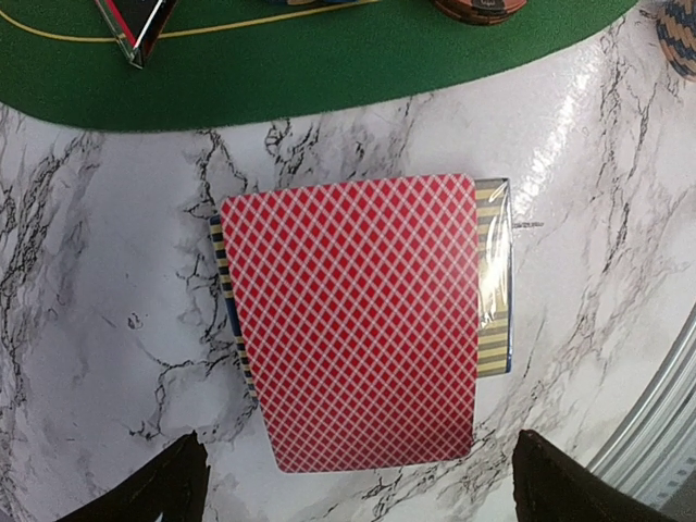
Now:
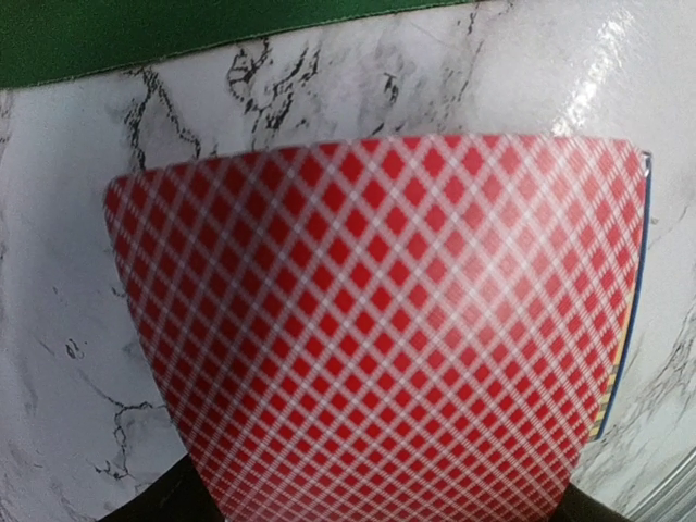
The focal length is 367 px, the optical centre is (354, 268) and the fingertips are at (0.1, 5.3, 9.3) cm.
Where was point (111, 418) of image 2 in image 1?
[156, 378]
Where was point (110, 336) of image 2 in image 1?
[168, 309]
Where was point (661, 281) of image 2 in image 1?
[555, 265]
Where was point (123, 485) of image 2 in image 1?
[152, 445]
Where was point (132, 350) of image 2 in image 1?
[184, 318]
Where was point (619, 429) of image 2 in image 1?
[544, 385]
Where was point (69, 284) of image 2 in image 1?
[139, 270]
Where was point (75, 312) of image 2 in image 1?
[141, 292]
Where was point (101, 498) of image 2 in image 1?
[127, 464]
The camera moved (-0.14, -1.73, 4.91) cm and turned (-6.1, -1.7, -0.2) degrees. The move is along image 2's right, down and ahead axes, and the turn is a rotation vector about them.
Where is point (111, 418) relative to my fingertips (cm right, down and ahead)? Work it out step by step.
Match in image 1: (156, 378)
Lens distortion: too large to triangulate
Depth ≈ 9.6 cm
Right of the camera ≈ -8.0 cm
Down from the camera ≈ 4.9 cm
From the fingertips = (right, down, depth) - fingertips = (-8.0, 4.9, 9.6) - (0.1, 5.3, 9.3) = (-8.1, -0.4, 0.3) cm
Is that point where the fingertips would close? no
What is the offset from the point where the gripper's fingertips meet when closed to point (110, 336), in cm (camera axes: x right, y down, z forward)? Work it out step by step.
Match in image 1: (168, 309)
Lens distortion: too large to triangulate
Depth ≈ 8.5 cm
Right of the camera ≈ -6.7 cm
Down from the camera ≈ 1.9 cm
From the fingertips = (right, down, depth) - fingertips = (-6.7, 1.9, 8.5) - (0.1, 5.3, 9.3) = (-6.8, -3.4, -0.8) cm
Is that point where the fingertips would close? no
